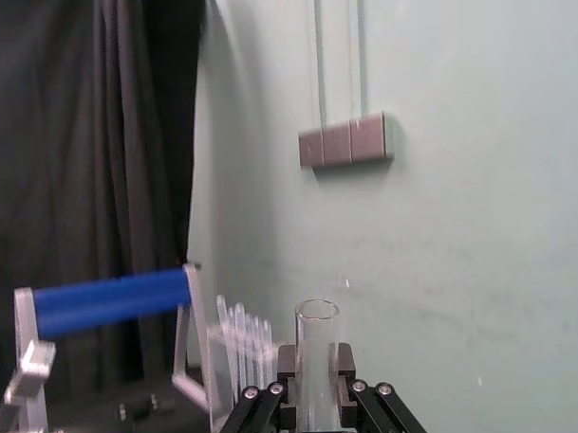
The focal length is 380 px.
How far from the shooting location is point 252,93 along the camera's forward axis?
1.20 meters

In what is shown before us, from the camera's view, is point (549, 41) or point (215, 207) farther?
point (215, 207)

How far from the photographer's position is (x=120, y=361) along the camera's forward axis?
1.12 metres

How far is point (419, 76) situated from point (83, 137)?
94.7cm

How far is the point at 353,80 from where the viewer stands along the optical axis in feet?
2.83

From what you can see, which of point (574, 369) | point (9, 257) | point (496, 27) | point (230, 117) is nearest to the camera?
point (574, 369)

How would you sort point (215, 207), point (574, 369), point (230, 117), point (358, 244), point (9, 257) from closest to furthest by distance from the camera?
point (574, 369) < point (358, 244) < point (9, 257) < point (230, 117) < point (215, 207)

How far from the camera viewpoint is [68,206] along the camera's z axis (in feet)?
3.65

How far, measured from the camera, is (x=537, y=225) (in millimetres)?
587

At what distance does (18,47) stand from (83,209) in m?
0.49

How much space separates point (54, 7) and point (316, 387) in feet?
4.52

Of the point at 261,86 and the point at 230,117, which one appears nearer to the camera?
the point at 261,86

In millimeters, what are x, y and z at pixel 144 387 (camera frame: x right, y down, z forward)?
(-296, 351, 756)

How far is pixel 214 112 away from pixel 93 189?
53.1 centimetres

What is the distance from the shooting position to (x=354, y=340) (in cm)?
92.1

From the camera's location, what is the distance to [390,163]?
806 mm

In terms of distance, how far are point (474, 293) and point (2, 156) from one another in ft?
4.10

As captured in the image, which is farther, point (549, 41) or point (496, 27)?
point (496, 27)

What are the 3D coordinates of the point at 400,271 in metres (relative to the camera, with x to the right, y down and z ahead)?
(0.239, 0.119, 0.800)

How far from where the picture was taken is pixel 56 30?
1.12m

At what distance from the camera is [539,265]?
1.927ft

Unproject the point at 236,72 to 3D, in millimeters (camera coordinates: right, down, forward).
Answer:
(-176, -486, 1265)

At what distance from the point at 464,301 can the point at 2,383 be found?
1.27 metres
